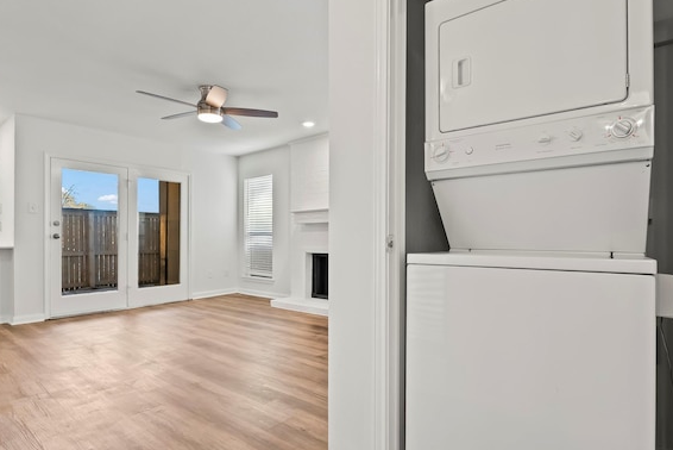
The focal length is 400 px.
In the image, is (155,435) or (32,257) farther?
(32,257)

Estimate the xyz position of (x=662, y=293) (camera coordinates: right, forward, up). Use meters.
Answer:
(0.84, 1.02, -0.17)

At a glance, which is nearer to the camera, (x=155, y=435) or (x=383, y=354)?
(x=383, y=354)

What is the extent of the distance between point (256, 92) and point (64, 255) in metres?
3.14

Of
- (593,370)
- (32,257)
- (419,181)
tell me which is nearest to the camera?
(593,370)

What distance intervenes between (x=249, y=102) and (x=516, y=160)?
11.1 ft

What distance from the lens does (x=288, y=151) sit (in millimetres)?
6046

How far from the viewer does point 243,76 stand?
344 centimetres

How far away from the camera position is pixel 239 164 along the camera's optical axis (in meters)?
6.83

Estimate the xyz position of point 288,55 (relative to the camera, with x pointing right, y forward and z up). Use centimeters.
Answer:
(-36, 303, 128)

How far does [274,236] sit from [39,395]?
153 inches

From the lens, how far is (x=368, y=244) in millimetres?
1443

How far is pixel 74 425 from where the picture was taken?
2090mm

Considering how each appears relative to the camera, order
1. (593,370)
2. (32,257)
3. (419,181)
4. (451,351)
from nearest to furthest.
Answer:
(593,370) → (451,351) → (419,181) → (32,257)

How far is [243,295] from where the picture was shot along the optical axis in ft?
21.2

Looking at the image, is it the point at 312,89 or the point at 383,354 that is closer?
the point at 383,354

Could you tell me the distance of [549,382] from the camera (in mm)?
1093

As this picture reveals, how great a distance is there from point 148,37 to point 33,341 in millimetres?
2948

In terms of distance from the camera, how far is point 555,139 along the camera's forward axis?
117 cm

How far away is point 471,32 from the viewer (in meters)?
1.33

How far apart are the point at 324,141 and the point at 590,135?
4.47 metres

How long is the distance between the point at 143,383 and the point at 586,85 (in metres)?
2.86

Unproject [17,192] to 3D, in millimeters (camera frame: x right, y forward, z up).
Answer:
(-3481, 4479, 359)
